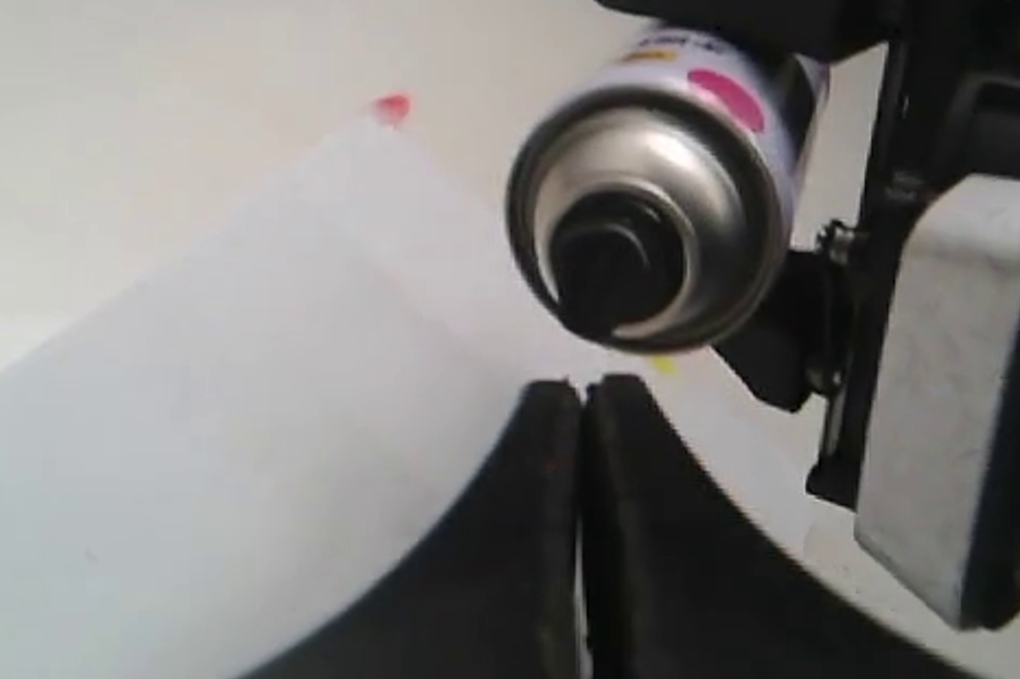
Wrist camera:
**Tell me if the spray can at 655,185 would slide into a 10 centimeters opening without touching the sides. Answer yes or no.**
yes

